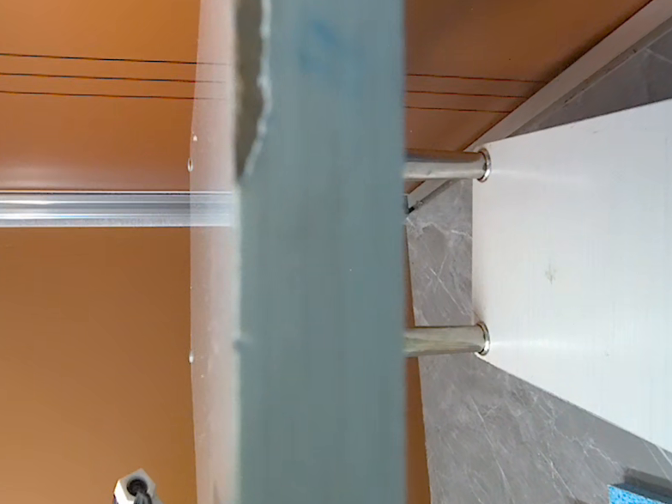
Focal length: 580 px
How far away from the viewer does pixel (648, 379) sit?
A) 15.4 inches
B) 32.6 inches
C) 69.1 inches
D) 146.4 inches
A)
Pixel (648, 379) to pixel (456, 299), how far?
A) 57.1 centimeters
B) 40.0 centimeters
B)
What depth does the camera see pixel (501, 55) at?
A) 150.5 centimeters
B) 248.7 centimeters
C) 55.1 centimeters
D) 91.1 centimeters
C)
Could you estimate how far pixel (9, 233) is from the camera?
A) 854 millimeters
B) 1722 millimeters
A)
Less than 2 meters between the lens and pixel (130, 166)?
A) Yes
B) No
A)
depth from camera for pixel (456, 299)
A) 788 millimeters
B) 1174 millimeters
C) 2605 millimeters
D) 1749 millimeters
A)
